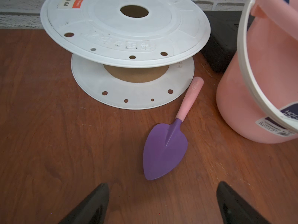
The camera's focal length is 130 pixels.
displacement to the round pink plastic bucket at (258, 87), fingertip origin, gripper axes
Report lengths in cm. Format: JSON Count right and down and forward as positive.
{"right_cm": 11.3, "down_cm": -4.9, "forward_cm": 8.5}
